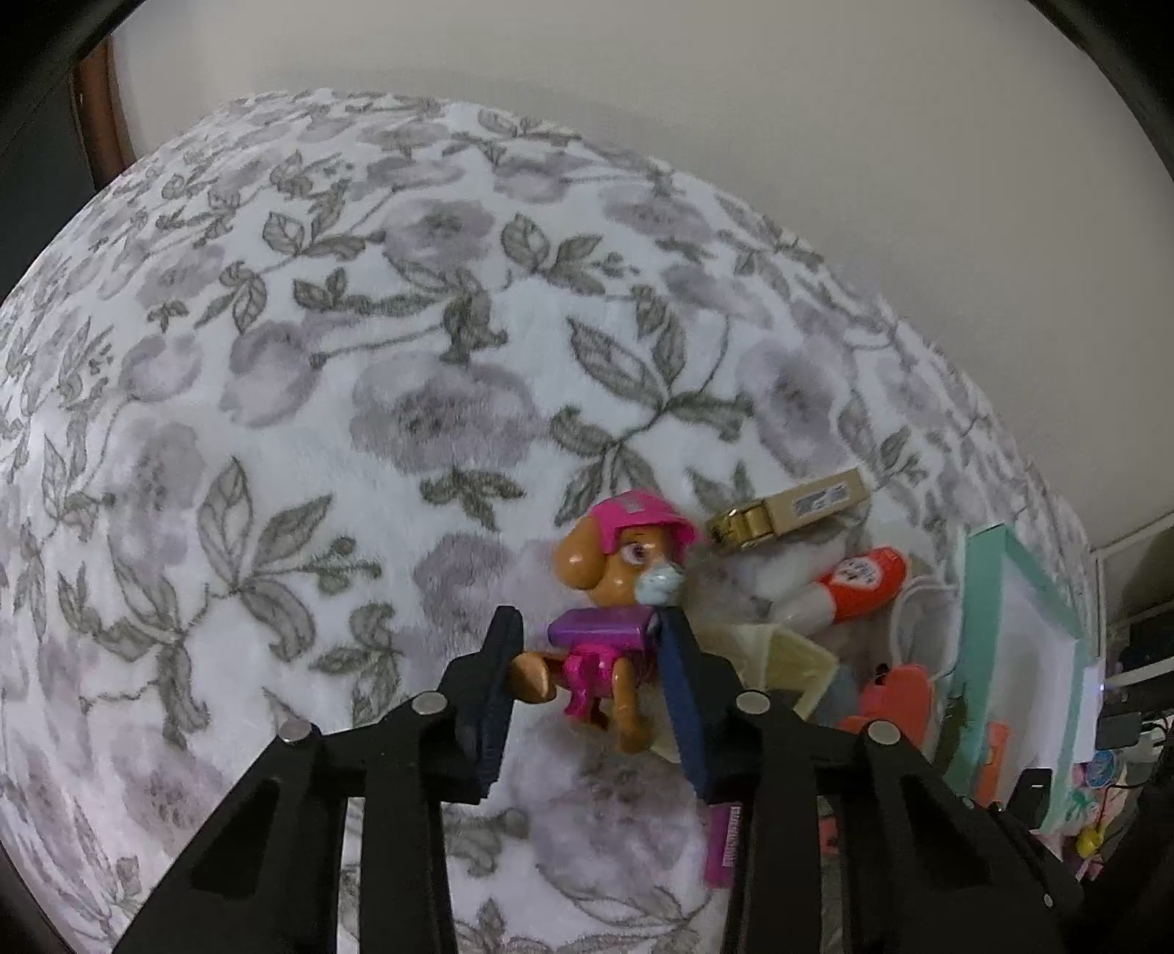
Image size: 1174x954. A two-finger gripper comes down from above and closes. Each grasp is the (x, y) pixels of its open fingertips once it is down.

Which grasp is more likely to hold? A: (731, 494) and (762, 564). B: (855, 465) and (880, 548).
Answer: A

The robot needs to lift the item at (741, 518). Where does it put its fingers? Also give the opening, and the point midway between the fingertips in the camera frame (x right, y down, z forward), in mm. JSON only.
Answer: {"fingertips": [[773, 473], [806, 555]], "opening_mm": 38, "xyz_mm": [87, 4, 178]}

